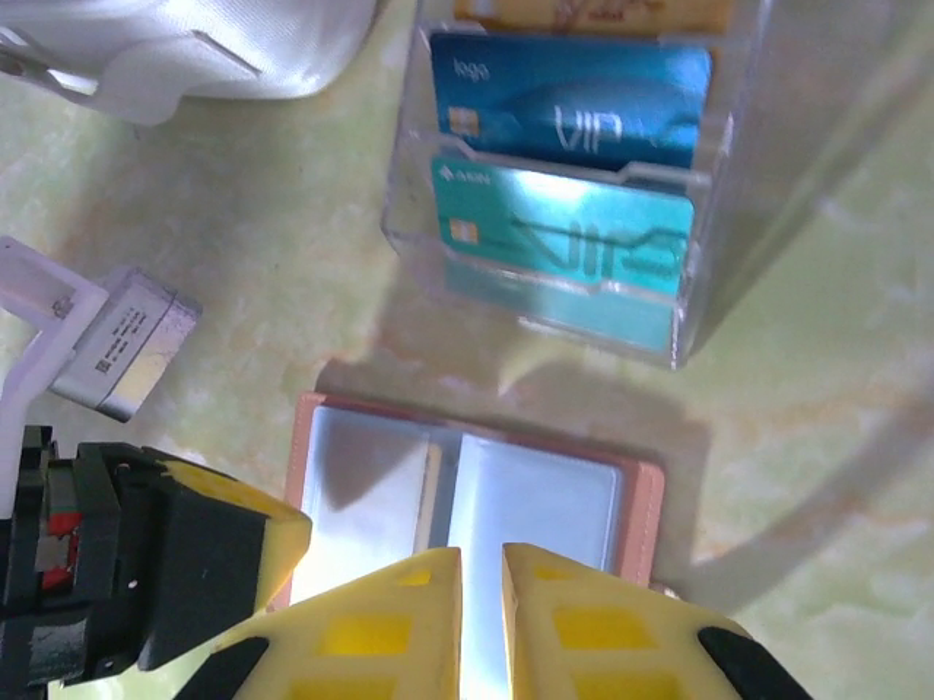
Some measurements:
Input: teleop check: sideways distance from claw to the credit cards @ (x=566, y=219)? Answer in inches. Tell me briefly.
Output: Something like 1.1 inches right.
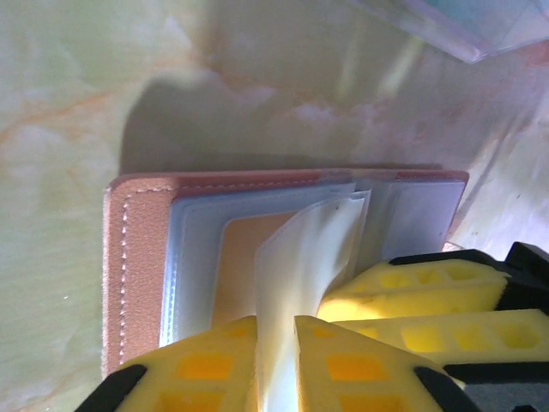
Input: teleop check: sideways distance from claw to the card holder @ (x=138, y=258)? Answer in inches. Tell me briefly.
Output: Something like 1.2 inches left.
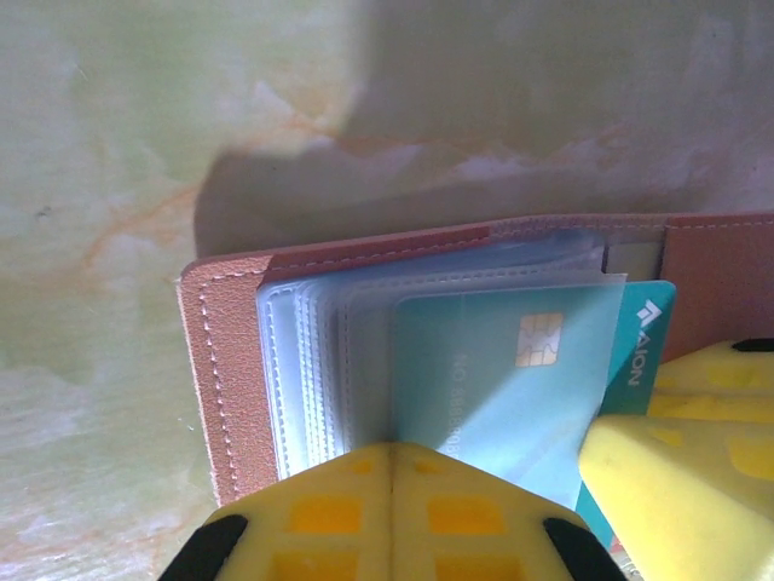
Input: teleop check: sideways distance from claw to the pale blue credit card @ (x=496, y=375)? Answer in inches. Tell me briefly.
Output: Something like 0.8 inches right.
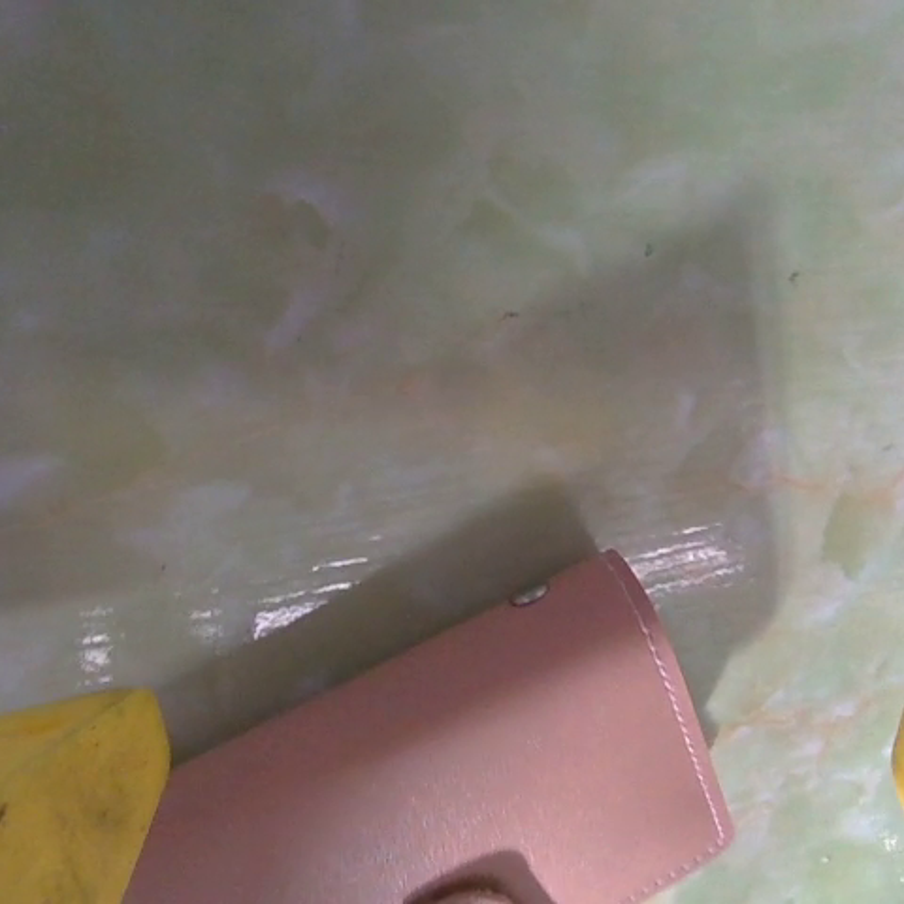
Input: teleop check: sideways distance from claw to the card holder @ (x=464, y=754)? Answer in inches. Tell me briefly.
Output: Something like 0.4 inches left.
